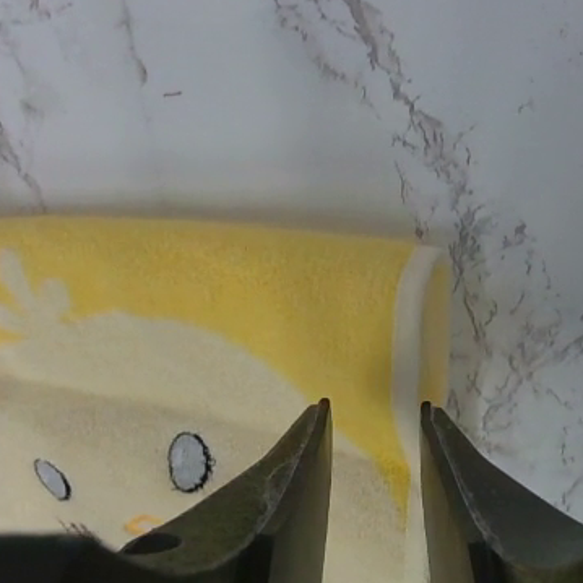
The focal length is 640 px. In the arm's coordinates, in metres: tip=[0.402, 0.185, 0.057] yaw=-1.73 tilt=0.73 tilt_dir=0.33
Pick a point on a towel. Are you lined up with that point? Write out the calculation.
Towel: pixel (98, 369)
Where the gripper would land if lowered straight down: (402, 395)
Gap right in the picture ≈ -0.118 m
Gap up in the picture ≈ -0.010 m, ignoring height (the point only appears above the landing spot because of the viewpoint)
Picture right, in the arm's axes = (cos(yaw), sin(yaw)) = (cos(-1.73), sin(-1.73)) = (-0.159, -0.987)
Picture up, in the arm's axes = (-sin(yaw), cos(yaw)) = (0.987, -0.159)
Move = gap right × picture right + gap up × picture up = -0.118 × (-0.159, -0.987) + (-0.010) × (0.987, -0.159) = (0.009, 0.118) m
Goal = tip + move = (0.402, 0.185) + (0.009, 0.118) = (0.411, 0.303) m
Distance to move = √(0.009² + 0.118²) = 0.118 m
Lined up (within 0.02 m)? 0.118 ≥ 0.02, so no
